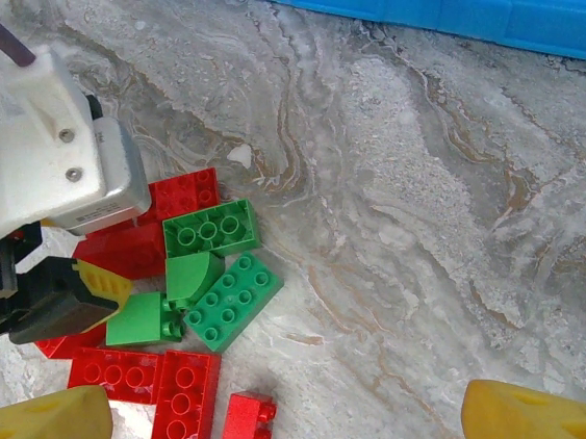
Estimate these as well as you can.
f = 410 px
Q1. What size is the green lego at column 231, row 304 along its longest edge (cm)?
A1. 6.2 cm.

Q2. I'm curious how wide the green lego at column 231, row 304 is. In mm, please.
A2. 33 mm.

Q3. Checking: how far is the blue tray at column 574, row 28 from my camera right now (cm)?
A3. 24.9 cm.

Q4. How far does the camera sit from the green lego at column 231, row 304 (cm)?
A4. 26.7 cm.

